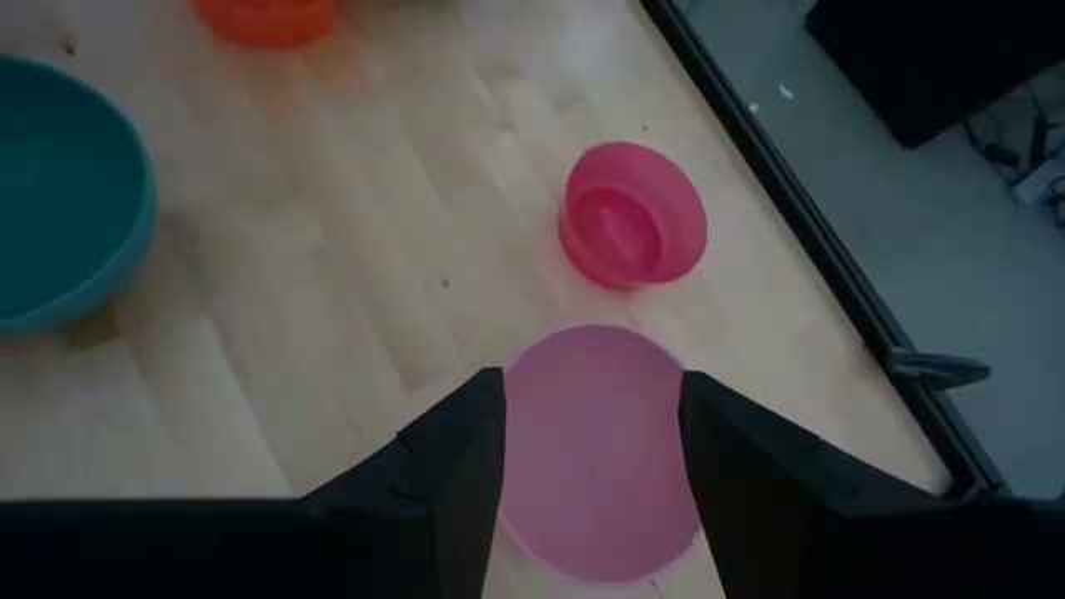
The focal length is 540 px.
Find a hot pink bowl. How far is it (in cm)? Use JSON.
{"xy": [634, 215], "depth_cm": 46.1}
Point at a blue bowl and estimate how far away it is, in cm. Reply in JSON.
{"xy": [75, 167], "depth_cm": 31.3}
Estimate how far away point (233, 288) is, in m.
0.34
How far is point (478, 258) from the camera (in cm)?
40.4
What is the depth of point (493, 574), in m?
0.34
